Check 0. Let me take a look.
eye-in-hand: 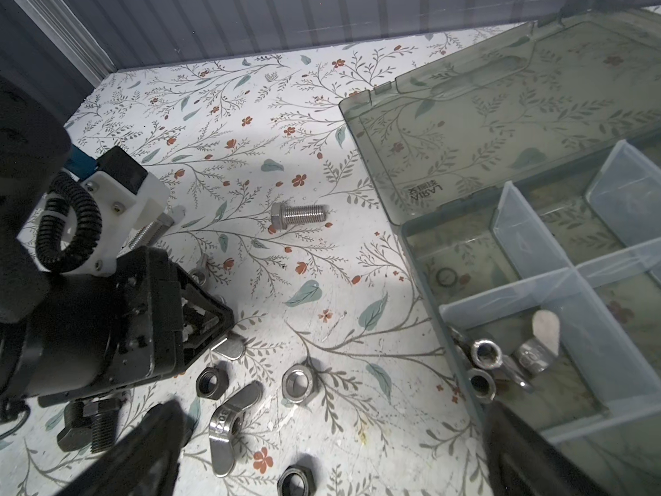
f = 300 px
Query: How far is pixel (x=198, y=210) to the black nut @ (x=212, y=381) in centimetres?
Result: It comes to 18.1 centimeters.
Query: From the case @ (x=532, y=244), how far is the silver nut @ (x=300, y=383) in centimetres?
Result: 17.9 centimeters or so.
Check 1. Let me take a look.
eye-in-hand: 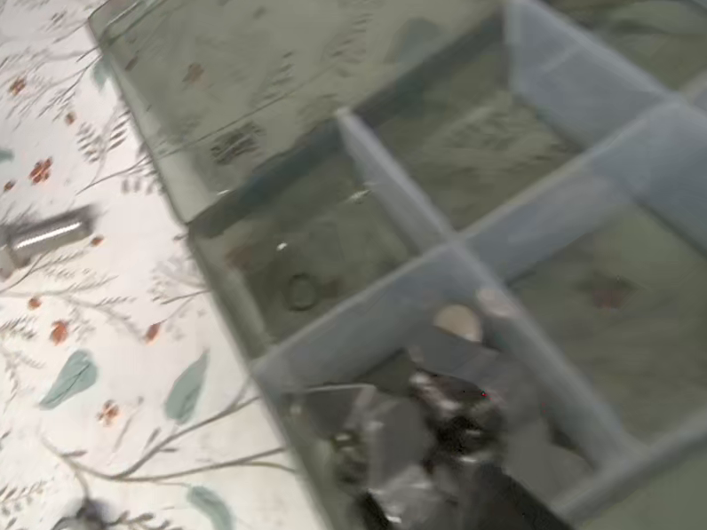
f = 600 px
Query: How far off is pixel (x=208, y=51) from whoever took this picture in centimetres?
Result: It's about 32.9 centimeters away.
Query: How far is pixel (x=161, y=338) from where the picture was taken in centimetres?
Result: The depth is 26.9 centimeters.
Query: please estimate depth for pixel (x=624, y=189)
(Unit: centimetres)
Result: Depth: 23.8 centimeters.
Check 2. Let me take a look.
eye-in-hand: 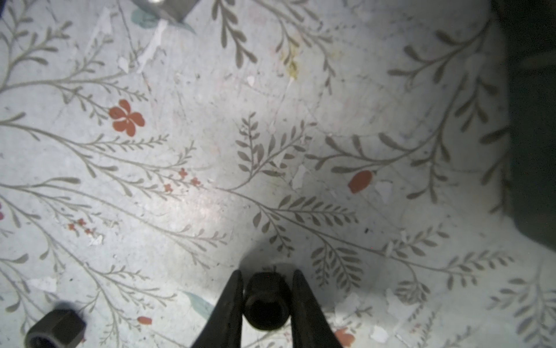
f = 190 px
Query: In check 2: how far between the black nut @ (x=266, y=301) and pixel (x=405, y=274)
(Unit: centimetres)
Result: Just about 6.6 centimeters.
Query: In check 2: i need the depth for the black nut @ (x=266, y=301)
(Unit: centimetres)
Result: It's roughly 8.6 centimeters from the lens.
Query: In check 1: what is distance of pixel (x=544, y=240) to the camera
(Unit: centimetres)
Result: About 23.7 centimeters.
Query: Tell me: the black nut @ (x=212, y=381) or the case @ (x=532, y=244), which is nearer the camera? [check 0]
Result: That's the case.
